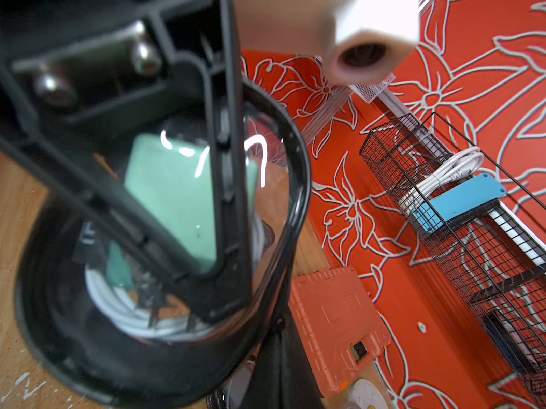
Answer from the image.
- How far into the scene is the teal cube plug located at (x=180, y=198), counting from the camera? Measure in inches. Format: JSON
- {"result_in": 2.7}
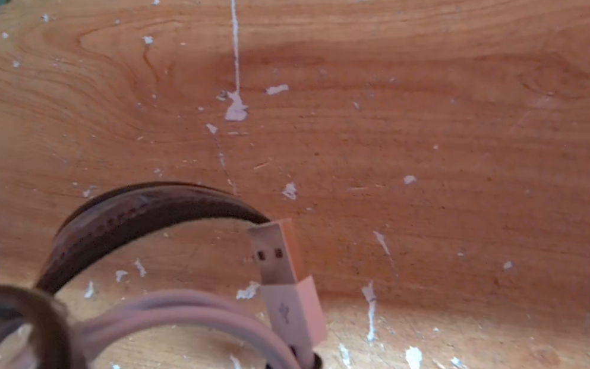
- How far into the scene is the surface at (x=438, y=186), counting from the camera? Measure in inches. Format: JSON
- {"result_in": 6.3}
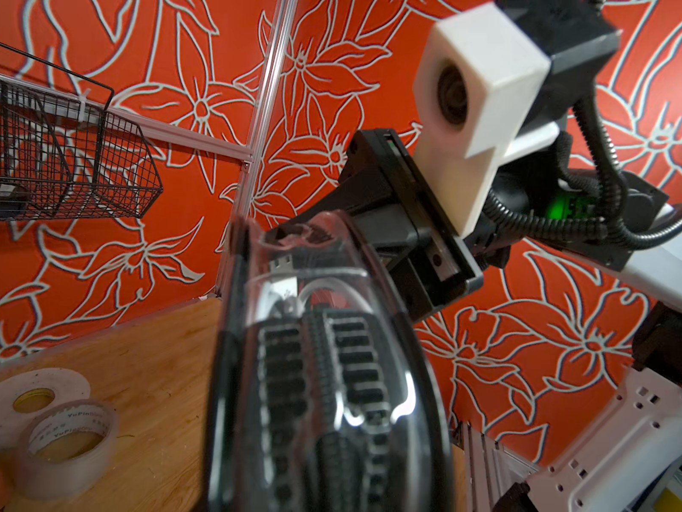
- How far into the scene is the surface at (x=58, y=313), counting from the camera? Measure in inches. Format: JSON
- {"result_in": 19.7}
